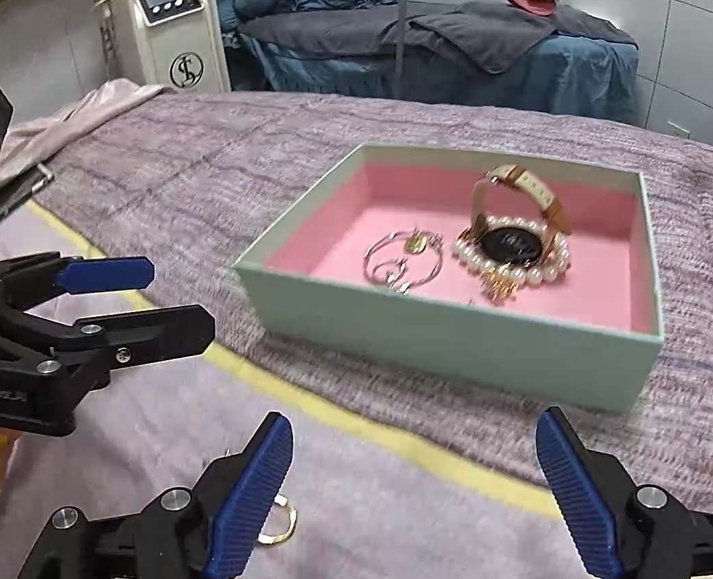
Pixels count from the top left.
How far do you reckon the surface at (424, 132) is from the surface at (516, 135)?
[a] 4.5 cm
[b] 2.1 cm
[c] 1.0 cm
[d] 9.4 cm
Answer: [d]
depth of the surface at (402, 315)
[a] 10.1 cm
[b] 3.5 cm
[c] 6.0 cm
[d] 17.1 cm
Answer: [d]
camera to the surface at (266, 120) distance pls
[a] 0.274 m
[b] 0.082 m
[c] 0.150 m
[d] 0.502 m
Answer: [d]
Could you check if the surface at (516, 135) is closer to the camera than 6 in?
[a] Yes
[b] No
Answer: [b]
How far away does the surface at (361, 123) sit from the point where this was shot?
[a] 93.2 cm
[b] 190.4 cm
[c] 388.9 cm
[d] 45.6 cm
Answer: [d]
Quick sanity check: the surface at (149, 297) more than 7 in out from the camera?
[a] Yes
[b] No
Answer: [a]
